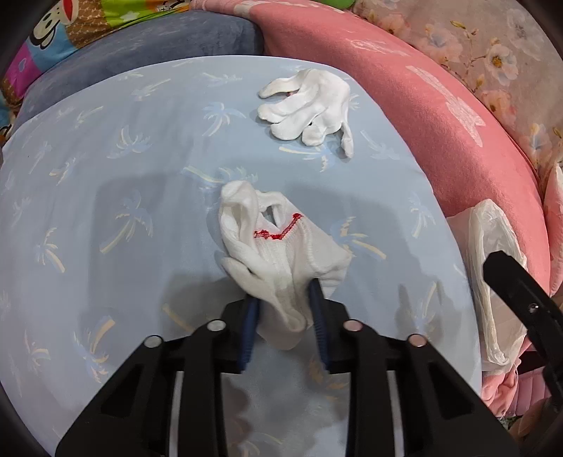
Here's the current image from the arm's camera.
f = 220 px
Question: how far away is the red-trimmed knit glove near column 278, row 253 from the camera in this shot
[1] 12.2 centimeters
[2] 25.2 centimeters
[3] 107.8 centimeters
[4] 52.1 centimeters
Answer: [1]

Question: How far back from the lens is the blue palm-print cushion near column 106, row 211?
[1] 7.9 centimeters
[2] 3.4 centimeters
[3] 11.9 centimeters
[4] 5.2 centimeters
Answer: [3]

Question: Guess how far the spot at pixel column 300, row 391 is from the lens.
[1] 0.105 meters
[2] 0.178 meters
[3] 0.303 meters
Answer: [1]

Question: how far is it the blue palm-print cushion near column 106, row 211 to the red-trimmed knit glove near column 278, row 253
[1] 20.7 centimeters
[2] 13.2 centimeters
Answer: [2]

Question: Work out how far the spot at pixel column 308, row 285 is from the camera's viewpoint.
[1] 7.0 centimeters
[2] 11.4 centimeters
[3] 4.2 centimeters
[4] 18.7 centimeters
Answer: [2]

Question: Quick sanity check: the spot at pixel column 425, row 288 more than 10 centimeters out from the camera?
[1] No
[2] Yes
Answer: [2]

